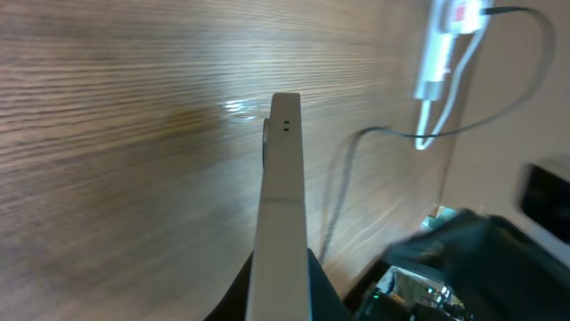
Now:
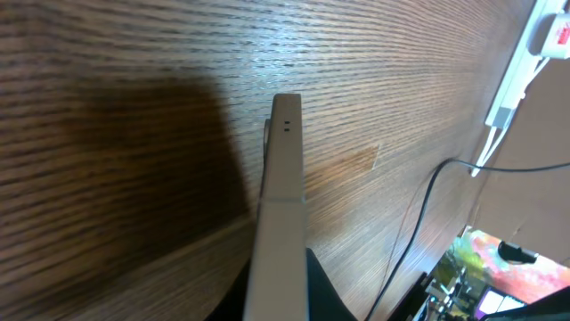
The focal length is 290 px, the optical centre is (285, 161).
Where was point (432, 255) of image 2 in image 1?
[396, 227]
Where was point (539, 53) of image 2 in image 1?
[445, 30]
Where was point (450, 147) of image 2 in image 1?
[369, 115]
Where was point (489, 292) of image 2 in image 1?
hidden
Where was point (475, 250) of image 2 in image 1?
hidden
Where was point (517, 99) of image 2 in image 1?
[439, 73]
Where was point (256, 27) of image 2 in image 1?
out of view
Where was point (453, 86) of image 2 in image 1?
[348, 57]
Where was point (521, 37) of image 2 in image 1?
[430, 18]
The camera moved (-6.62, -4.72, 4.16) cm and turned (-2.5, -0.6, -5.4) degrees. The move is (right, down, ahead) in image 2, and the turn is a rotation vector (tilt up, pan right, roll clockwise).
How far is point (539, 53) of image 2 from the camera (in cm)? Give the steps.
In image 1: (445, 30)
Lens distortion: small
With the camera's turn undone = (445, 30) rotated by (2.5, 0.6, 5.4) degrees = (465, 30)
Shift in x = 465 - 539 = -74 px
Pixels from centre = 465 - 285 = 180 px
Depth = (focal length × move right - pixels from centre × move ahead) / shift = (290 × (-6.62) - 180 × 4.16) / (-74) = (-1919.8 - 748.8) / (-74) = -2668.6 / (-74) = 36.1 cm
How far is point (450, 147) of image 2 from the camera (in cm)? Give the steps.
In image 1: (369, 115)
Lens distortion: small
With the camera's turn undone = (369, 115) rotated by (2.5, 0.6, 5.4) degrees = (378, 110)
Shift in x = 378 - 450 = -72 px
Pixels from centre = 378 - 285 = 93 px
Depth = (focal length × move right - pixels from centre × move ahead) / shift = (290 × (-6.62) - 93 × 4.16) / (-72) = (-1919.8 - 386.88) / (-72) = -2306.68 / (-72) = 32.0 cm
